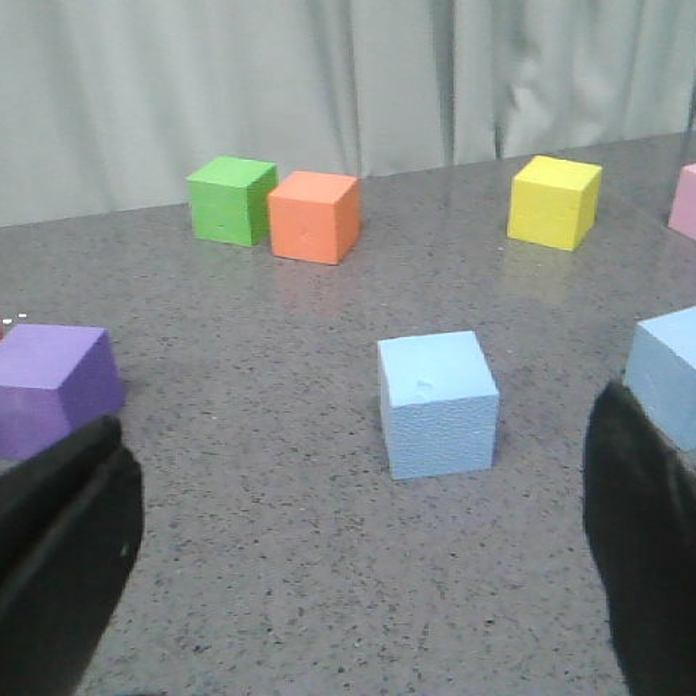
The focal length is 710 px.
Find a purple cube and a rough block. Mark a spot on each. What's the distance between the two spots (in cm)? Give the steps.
Purple cube: at (39, 388), depth ~ 40.2 cm
Rough block: at (438, 403), depth ~ 38.7 cm
Offset across the image ~ 22.2 cm
Depth offset = 40.2 - 38.7 = 1.5 cm
Distance = sqrt(offset across the image**2 + depth offset**2) = sqrt(22.2**2 + 1.5**2) = 22.3 cm
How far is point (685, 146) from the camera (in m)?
0.845
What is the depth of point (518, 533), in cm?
38.4
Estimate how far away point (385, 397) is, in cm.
41.6
